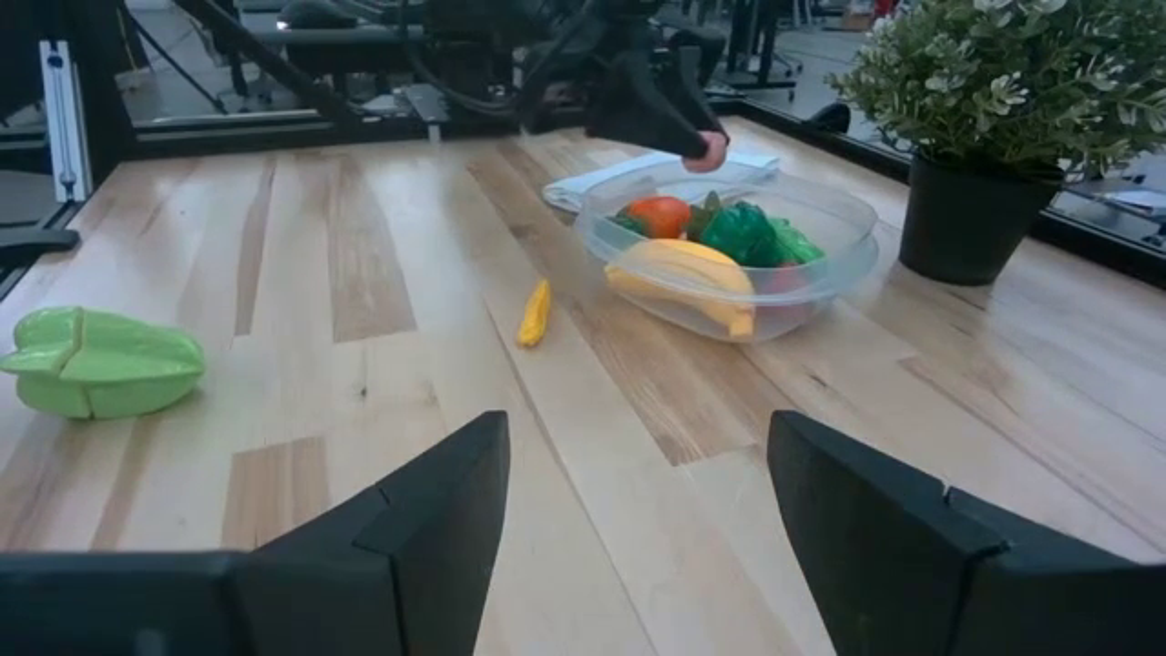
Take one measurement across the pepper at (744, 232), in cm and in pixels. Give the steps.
Real span ≈ 5.2 cm
Endpoints: (714, 216), (789, 257)
Apparent span = √((789 - 714)² + (257 - 216)²) = 85 px
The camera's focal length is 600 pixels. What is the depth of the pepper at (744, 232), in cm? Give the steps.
Distance = focal length · real span / apparent span = 600 · 5.2 / 85 = 36.7 cm
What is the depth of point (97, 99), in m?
0.542
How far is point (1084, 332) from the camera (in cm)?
36.0
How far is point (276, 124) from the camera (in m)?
0.632
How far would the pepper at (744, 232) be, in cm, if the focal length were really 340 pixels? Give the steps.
Distance = focal length · real span / apparent span = 340 · 5.2 / 85 = 20.8 cm
